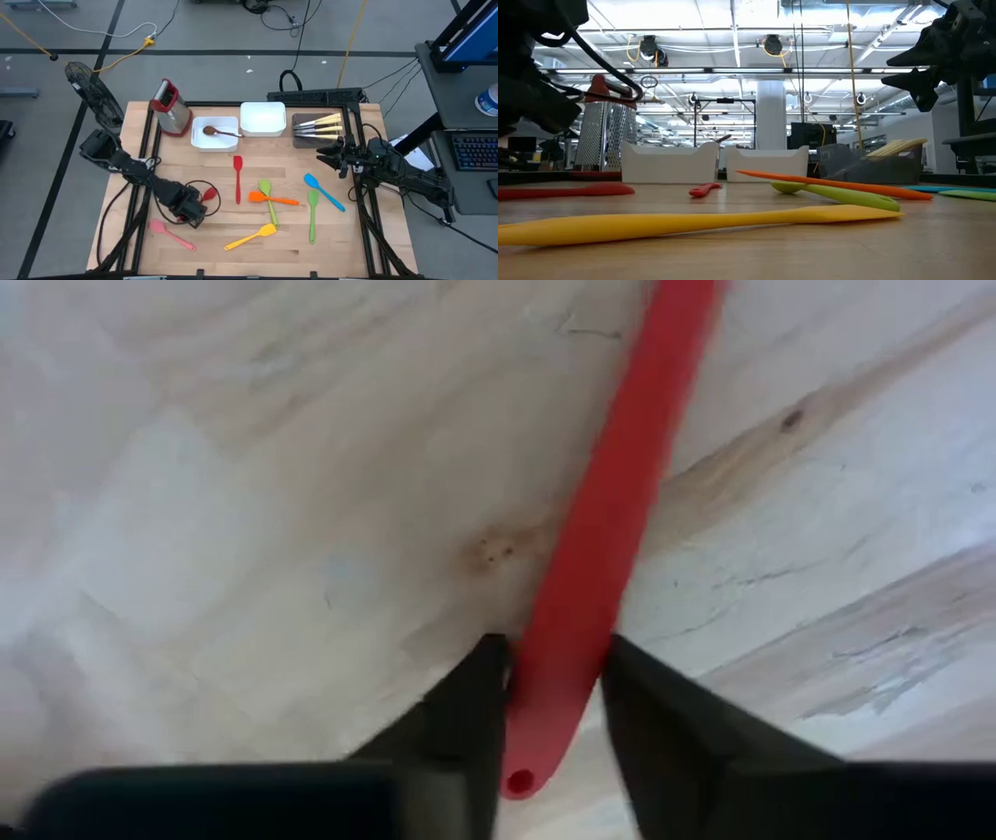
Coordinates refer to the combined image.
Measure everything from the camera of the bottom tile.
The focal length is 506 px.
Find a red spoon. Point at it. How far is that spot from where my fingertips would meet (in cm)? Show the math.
Where the fingertips would meet: pixel (548, 652), depth ≈ 11.0 cm
Red spoon: pixel (600, 546), depth ≈ 7.3 cm
Ahead = object depth - fingertip depth = 7.3 - 11.0 = -3.7 cm
Right of the fingertips ≈ 0.4 cm
Down from the fingertips ≈ -2.2 cm
Straight-line distance = √(ahead² + right² + down²) = √((-3.7)² + 0.4² + (-2.2)²) = 4.3 cm
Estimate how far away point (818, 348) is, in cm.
6.4
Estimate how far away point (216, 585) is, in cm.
9.2
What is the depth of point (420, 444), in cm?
7.9
